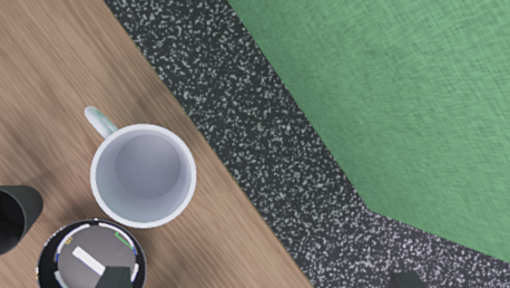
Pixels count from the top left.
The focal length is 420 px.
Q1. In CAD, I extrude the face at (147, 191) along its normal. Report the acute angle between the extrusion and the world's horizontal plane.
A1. 90 degrees

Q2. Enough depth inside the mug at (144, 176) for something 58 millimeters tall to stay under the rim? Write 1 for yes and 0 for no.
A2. 1

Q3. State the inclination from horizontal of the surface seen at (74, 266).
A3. 0 degrees

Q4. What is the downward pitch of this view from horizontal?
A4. 77 degrees

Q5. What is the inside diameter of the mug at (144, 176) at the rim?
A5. 84 millimeters

